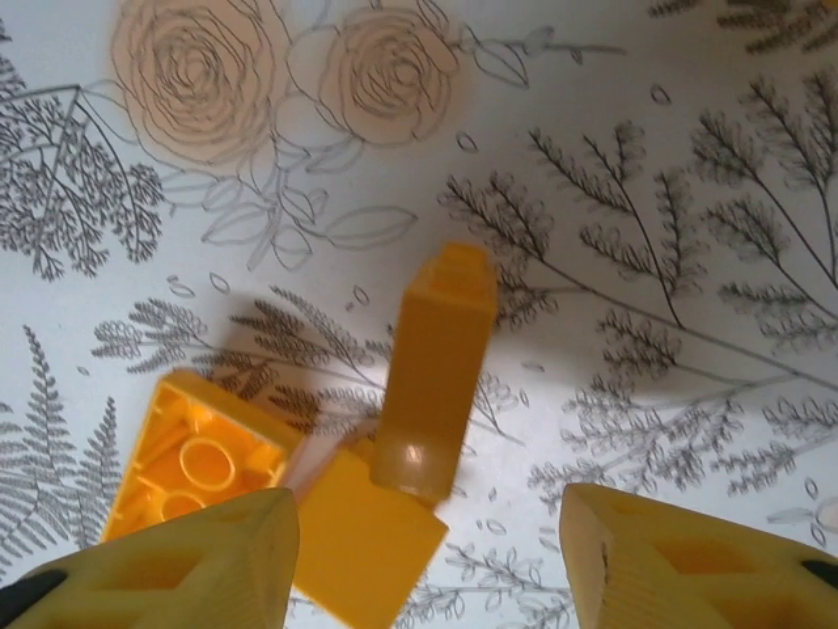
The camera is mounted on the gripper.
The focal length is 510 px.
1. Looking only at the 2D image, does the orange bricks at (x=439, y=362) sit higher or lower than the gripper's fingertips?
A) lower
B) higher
B)
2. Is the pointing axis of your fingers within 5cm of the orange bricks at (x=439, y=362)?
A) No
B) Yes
B)
